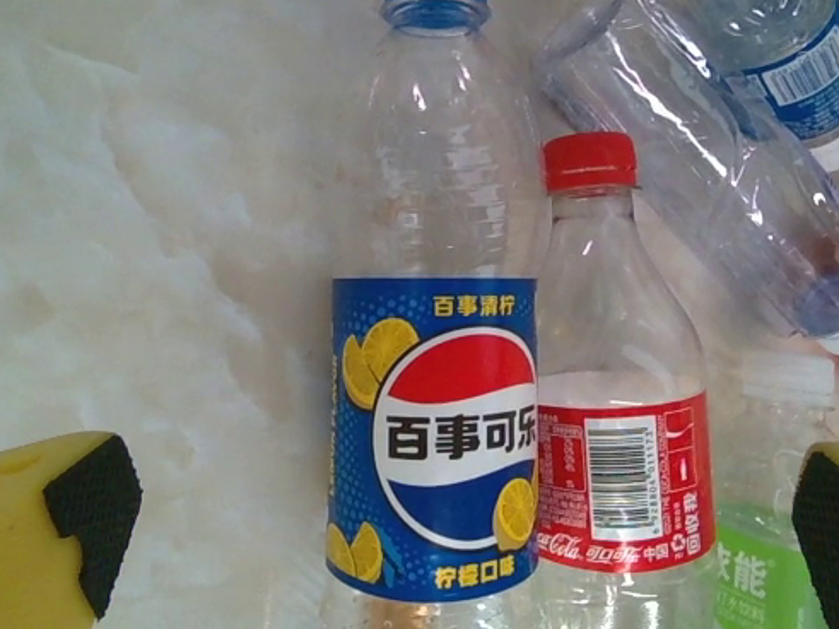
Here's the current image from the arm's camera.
A mislabeled point sits on the red-labelled Coke bottle at (622, 469) although it was supposed to mark the blue-labelled Pepsi bottle at (431, 435). Is the mistake an offset to the right or left? Right.
With only rightward moves allowed in the camera's view, which of the red-labelled Coke bottle at (622, 469) or the blue-labelled Pepsi bottle at (431, 435) should be moved to close the gap between them? The blue-labelled Pepsi bottle.
